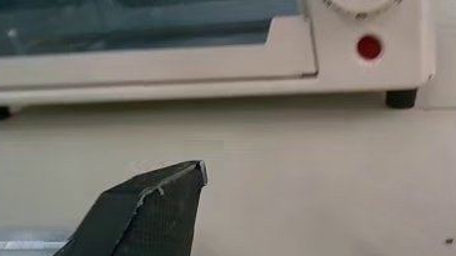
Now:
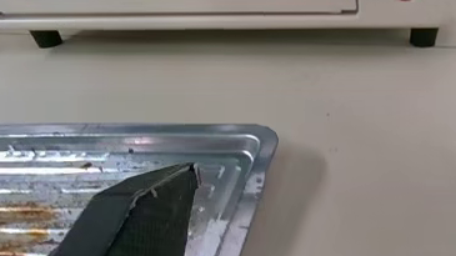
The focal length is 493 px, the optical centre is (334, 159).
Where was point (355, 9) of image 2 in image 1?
[315, 71]
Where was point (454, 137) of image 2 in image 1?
[422, 229]
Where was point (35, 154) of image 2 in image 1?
out of view
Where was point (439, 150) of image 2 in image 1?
[402, 248]
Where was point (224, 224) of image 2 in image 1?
out of view
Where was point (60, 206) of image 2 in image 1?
out of view
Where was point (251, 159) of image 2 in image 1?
out of view
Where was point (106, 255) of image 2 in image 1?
on the gripper
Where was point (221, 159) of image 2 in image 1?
out of view
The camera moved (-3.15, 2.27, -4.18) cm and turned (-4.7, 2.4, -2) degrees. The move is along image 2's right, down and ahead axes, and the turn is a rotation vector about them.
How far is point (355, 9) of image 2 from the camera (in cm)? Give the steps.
In image 1: (315, 71)
Lens distortion: small
Without the rotation = (315, 71) rotated by (4.7, -2.4, 2) degrees = (298, 27)
Parallax in x = 298 − 355 = -57 px
Pixels from centre = 298 − 334 = -36 px
Depth = (focal length × move right − pixels from centre × move ahead) ÷ parallax = (493 × (-3.15) − (-36) × (-4.18)) ÷ (-57) = (-1552.95 − 150.48) ÷ (-57) = -1703.43 ÷ (-57) = 29.9 cm
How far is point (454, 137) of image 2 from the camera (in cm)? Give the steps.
In image 1: (422, 229)
Lens distortion: small
Without the rotation = (422, 229) rotated by (4.7, -2.4, 2) degrees = (398, 190)
Parallax in x = 398 − 454 = -56 px
Pixels from centre = 398 − 334 = 64 px
Depth = (focal length × move right − pixels from centre × move ahead) ÷ parallax = (493 × (-3.15) − 64 × (-4.18)) ÷ (-56) = (-1552.95 − (-267.52)) ÷ (-56) = -1285.43 ÷ (-56) = 23.0 cm
